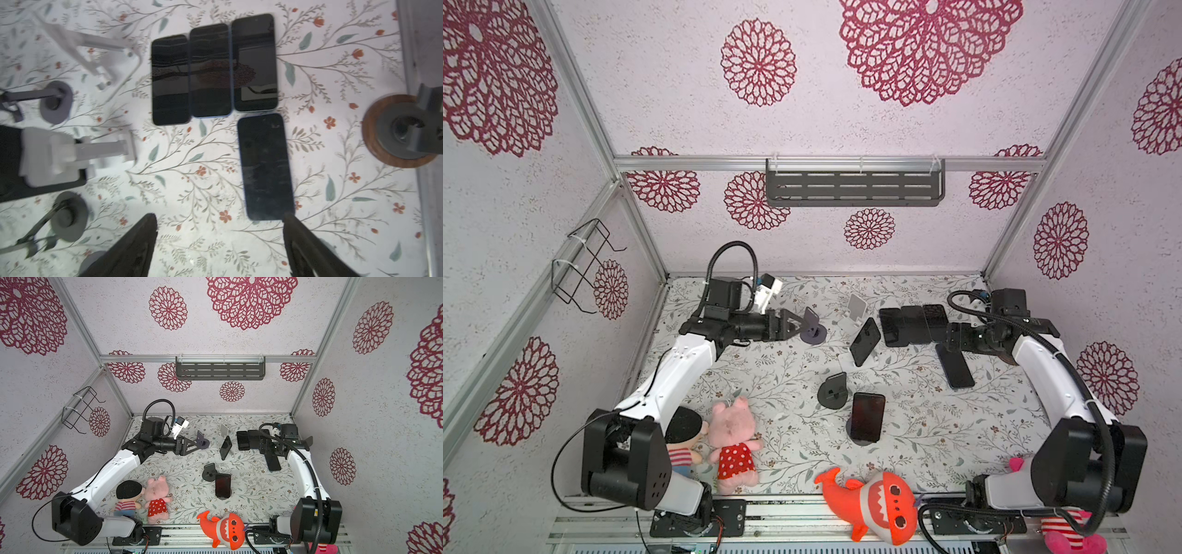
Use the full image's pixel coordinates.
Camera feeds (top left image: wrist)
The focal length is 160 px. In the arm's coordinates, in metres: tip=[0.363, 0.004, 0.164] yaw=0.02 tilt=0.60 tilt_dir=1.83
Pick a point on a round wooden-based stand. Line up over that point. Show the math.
Round wooden-based stand: pixel (400, 133)
Going straight down, the gripper lands at: (233, 179)
Error right in the picture ≈ 0.222 m
Error up in the picture ≈ 0.062 m
Picture right, in the arm's axes = (cos(yaw), sin(yaw)) = (cos(0.02), sin(0.02)) = (1.000, 0.020)
Picture up, in the arm's axes = (-sin(yaw), cos(yaw)) = (-0.020, 1.000)
Move = error right * picture right + error up * picture up = 0.222 * (1.000, 0.020) + 0.062 * (-0.020, 1.000) = (0.221, 0.066) m
Goal = tip + move = (0.363, 0.004) + (0.221, 0.066) = (0.584, 0.070) m
Distance to move = sqrt(0.221^2 + 0.066^2) = 0.231 m
Lined up before the move (within 0.02 m)? 0.231 >= 0.02, so no
